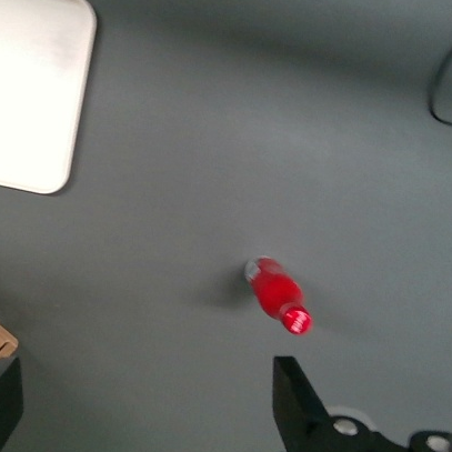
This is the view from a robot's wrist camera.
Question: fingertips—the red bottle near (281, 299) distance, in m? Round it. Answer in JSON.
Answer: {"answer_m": 0.35}

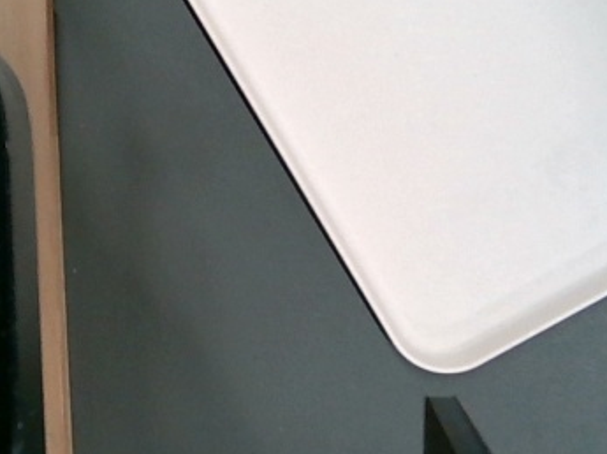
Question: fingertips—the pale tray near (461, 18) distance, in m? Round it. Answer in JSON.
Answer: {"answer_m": 0.29}

